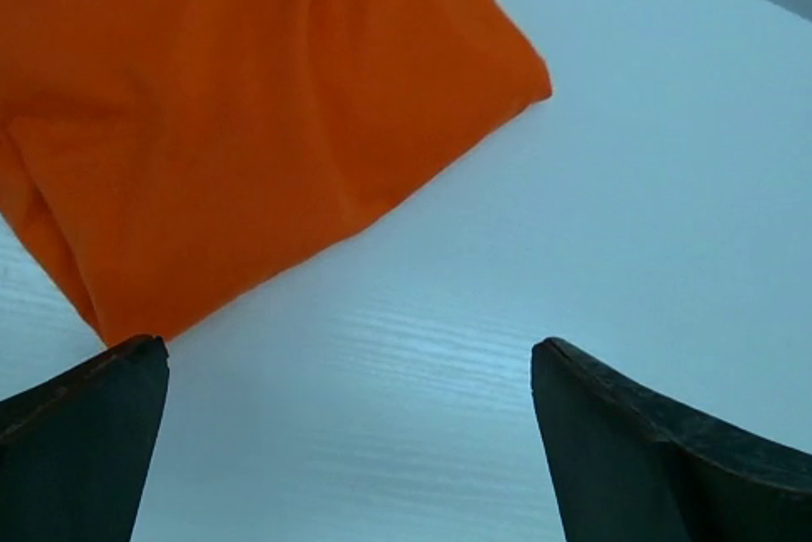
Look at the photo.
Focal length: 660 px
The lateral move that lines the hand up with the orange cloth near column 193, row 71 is 6 cm to the left.
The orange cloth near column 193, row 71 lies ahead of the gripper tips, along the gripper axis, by 14 cm.
